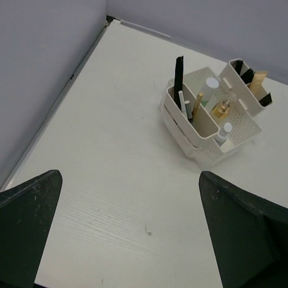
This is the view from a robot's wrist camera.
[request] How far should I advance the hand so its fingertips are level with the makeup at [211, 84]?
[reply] Counting only the direction the gripper points, the makeup at [211, 84] is ahead of the jaw tips by 0.339 m.
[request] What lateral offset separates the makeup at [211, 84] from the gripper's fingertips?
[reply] Taken left-right from the claw, the makeup at [211, 84] is located 0.159 m to the right.
